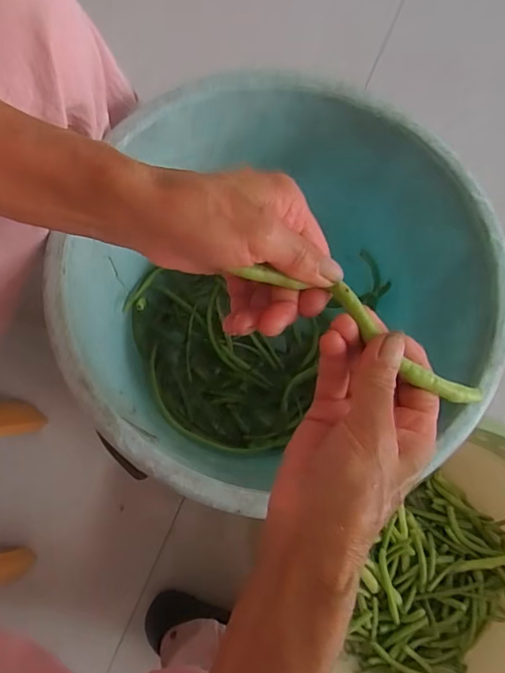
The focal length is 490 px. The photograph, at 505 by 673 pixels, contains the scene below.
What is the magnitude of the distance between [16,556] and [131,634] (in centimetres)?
15.9

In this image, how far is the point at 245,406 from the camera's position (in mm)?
617

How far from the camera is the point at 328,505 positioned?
0.720 ft

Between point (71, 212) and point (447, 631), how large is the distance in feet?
2.00

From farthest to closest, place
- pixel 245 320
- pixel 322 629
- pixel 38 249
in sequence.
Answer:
pixel 38 249 → pixel 245 320 → pixel 322 629

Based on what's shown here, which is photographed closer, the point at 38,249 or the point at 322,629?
the point at 322,629

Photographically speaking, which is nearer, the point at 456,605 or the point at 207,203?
the point at 207,203

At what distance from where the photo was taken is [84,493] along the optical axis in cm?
61.2

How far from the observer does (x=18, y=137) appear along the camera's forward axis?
0.712 feet

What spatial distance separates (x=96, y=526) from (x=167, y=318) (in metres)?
0.28

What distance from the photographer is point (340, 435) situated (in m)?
0.23

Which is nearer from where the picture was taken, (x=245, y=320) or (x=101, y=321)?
(x=245, y=320)

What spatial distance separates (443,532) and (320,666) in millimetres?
463

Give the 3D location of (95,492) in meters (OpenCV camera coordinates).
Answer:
(-0.203, 0.202, 0.614)

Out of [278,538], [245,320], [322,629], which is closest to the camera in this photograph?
[322,629]

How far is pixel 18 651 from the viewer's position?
30.7 cm

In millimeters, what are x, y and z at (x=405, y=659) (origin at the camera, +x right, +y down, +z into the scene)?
(172, 366, 563)

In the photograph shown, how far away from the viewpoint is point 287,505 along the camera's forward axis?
0.776 feet

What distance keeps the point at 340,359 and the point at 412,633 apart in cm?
46.4

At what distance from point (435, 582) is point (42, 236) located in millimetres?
563

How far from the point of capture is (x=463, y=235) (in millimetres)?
416

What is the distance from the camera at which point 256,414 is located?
0.61 meters

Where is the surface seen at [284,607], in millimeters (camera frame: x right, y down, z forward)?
(13, 116, 208)
